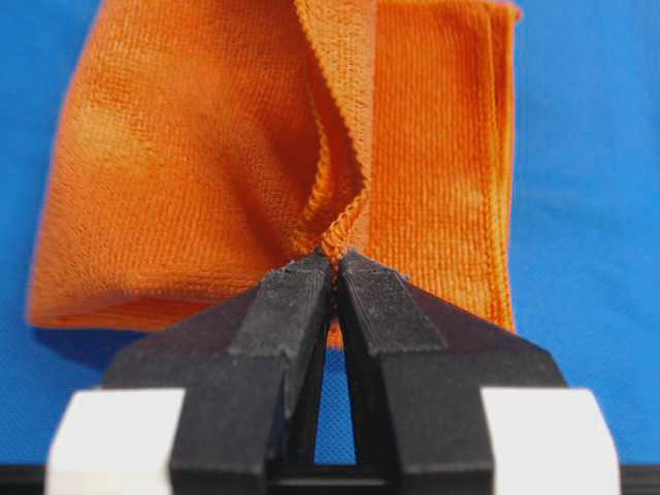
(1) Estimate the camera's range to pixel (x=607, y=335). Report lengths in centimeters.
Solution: Its depth is about 21.7 centimeters.
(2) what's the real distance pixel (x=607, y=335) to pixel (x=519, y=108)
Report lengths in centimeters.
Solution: 9.0 centimeters
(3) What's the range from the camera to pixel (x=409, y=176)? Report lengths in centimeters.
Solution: About 22.7 centimeters.
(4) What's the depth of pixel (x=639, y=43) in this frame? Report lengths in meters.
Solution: Depth: 0.261 meters.
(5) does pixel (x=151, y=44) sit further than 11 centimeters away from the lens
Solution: yes
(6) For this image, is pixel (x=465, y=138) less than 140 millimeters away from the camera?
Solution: no
